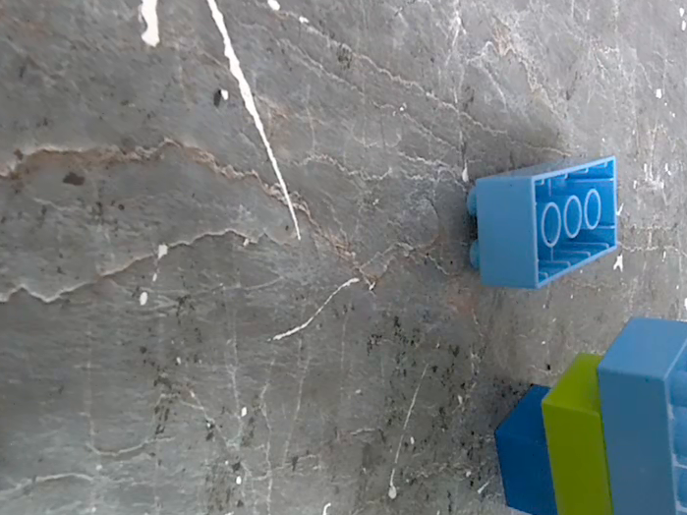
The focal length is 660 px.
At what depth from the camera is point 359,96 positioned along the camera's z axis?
0.575 feet

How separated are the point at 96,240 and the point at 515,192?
5.00 inches

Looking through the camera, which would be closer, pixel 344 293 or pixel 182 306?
pixel 182 306

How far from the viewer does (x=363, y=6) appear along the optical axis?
17.6 cm

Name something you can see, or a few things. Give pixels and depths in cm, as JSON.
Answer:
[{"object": "heart", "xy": [611, 463], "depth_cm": 21.1}, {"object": "blue brick", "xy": [546, 223], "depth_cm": 21.5}]

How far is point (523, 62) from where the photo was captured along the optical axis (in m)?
0.242

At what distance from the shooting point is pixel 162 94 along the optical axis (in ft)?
0.428

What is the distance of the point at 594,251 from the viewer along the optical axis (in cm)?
23.8

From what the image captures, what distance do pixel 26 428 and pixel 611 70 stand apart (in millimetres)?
277

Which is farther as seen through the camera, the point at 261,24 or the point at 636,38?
the point at 636,38

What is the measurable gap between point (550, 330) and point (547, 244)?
0.214 feet

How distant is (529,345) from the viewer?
0.254 m

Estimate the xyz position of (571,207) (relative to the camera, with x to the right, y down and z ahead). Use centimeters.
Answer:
(7.3, -1.5, 22.4)

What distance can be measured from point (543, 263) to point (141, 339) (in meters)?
0.134

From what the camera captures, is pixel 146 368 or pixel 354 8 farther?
pixel 354 8

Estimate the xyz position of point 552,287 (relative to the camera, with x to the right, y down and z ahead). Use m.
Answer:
(0.080, 0.011, 0.267)

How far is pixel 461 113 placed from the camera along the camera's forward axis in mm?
213

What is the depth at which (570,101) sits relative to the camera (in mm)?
271
